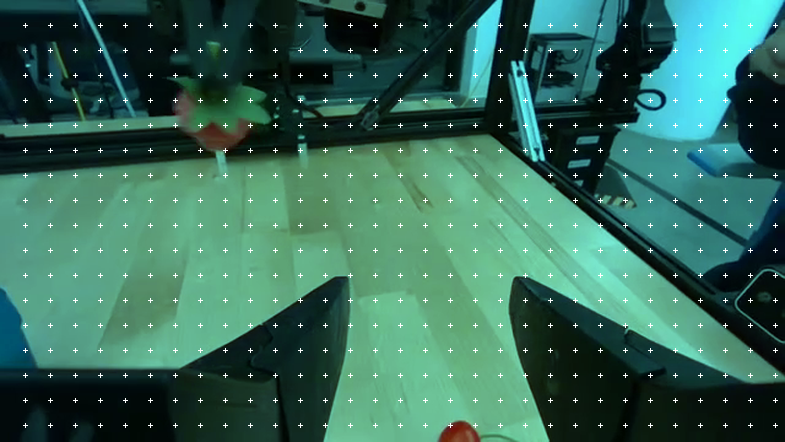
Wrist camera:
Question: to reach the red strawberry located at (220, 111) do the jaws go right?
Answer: no

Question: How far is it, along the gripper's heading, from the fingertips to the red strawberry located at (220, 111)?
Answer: 8.4cm

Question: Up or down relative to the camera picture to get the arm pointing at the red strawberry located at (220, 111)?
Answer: up

